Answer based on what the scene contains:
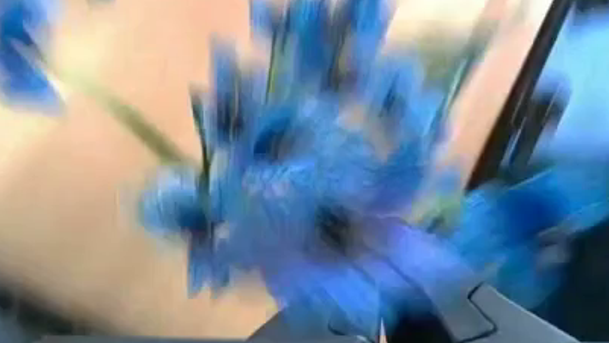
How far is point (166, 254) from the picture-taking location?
401mm

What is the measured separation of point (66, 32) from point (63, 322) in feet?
0.689

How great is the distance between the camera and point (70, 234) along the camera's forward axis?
14.35 inches

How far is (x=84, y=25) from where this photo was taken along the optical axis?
36.3 centimetres

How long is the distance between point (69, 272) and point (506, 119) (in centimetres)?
50.9

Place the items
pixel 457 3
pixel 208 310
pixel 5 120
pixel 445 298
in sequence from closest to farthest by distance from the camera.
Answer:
pixel 445 298 → pixel 5 120 → pixel 208 310 → pixel 457 3

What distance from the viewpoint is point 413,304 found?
0.073 m

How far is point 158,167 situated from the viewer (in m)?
0.394

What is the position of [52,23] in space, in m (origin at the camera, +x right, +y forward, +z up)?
(-0.181, 0.352, 0.106)

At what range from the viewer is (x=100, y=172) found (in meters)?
0.373

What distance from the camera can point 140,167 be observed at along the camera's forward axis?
1.270 ft

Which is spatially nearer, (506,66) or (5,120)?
(5,120)

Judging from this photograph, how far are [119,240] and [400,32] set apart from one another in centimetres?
34.1

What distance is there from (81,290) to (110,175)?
8.7 cm

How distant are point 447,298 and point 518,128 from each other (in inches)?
23.88

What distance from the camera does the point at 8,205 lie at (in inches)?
13.53

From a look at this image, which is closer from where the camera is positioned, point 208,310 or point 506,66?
point 208,310

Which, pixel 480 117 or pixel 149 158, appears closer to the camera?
pixel 149 158

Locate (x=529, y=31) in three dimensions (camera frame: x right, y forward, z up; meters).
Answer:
(0.294, 0.625, 0.184)

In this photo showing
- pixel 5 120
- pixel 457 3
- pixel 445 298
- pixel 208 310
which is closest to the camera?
pixel 445 298

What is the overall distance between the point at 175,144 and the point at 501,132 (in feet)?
1.326

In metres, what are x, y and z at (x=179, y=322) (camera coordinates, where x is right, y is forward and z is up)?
(-0.101, 0.406, -0.122)

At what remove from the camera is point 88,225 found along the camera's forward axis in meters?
0.370
